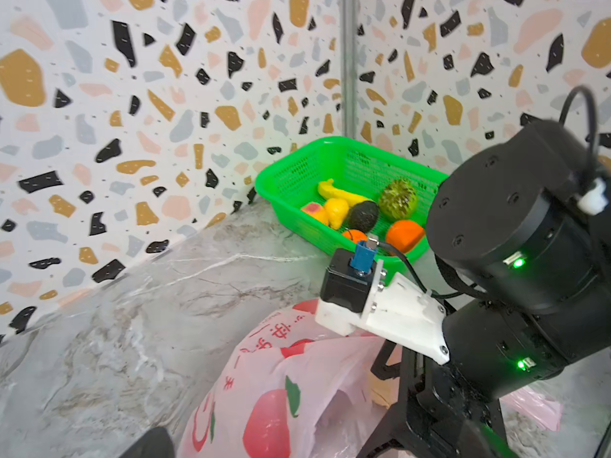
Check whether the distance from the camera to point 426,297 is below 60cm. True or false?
True.

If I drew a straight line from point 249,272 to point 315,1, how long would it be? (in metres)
~0.545m.

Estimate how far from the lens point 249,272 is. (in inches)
~24.6in.

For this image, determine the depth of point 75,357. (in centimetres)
~52.6cm.

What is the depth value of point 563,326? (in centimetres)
~16.1cm.

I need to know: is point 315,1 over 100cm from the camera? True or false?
False.

